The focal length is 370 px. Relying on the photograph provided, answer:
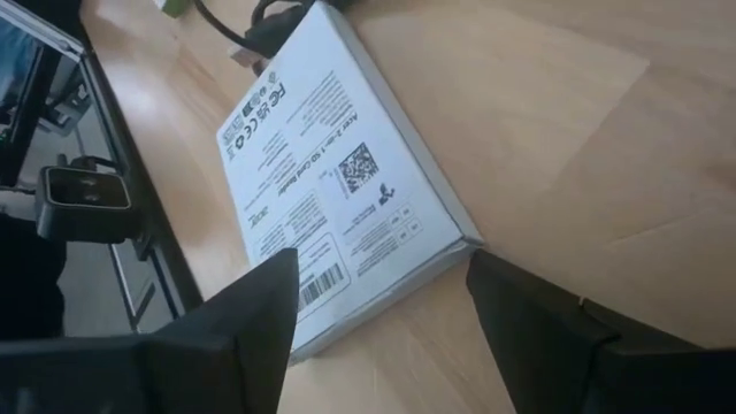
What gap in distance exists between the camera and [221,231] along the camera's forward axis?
0.647ft

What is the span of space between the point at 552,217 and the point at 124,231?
9.85 inches

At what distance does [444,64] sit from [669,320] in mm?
96

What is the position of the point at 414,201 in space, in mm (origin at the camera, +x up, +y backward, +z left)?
(1, -106, -14)

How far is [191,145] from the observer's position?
0.772 ft

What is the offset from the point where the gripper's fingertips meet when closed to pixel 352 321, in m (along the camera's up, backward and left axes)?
(-0.017, -0.008, 0.015)

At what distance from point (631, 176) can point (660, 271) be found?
0.075 feet

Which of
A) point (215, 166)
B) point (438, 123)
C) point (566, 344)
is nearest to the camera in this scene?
point (566, 344)

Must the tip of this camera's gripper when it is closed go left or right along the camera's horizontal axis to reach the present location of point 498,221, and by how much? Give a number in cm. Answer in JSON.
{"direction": "right", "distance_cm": 2.8}

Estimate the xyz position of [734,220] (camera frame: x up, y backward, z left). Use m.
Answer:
(-0.003, -0.077, -0.077)

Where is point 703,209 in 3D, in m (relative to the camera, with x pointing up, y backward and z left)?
(-0.001, -0.081, -0.073)

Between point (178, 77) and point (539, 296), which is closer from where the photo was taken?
point (539, 296)

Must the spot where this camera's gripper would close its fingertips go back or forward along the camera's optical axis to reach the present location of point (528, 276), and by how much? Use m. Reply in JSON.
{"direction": "back", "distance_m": 0.022}

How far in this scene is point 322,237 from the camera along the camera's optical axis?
12.5 centimetres

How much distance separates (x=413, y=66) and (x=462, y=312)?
8.7 cm

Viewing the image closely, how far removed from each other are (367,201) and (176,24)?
26.1cm

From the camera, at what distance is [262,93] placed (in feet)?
0.515

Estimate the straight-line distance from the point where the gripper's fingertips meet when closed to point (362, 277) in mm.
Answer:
13

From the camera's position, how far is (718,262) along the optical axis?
7.8 centimetres

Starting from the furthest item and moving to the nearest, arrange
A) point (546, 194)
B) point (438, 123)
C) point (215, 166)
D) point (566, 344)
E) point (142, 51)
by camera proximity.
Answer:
1. point (142, 51)
2. point (215, 166)
3. point (438, 123)
4. point (546, 194)
5. point (566, 344)

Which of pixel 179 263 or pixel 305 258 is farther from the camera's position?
pixel 179 263

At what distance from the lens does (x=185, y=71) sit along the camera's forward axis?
0.850 ft

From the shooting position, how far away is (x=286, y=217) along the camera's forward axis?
0.138 m

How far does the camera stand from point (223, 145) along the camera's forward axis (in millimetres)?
174

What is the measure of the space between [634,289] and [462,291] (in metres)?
0.042

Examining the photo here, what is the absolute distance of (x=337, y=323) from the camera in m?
0.118

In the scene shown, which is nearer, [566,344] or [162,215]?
[566,344]
